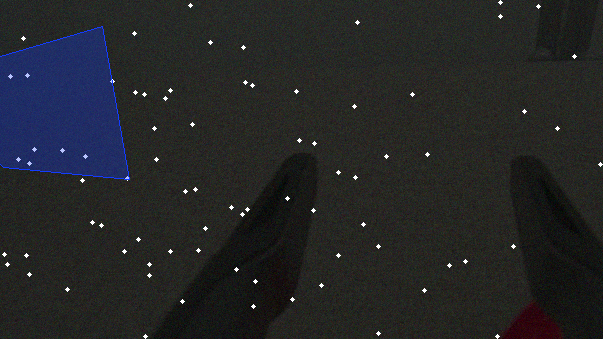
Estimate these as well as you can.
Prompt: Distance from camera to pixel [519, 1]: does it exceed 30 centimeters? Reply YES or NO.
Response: YES.

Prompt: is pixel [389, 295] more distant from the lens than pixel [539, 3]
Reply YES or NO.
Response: NO.

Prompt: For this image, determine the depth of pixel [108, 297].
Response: The depth is 24.7 centimeters.

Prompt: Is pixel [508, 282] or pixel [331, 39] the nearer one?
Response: Pixel [508, 282] is closer.

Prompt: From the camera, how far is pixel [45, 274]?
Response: The depth is 26.9 centimeters.

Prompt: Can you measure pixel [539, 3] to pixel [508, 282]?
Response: The distance is about 54.5 centimeters.

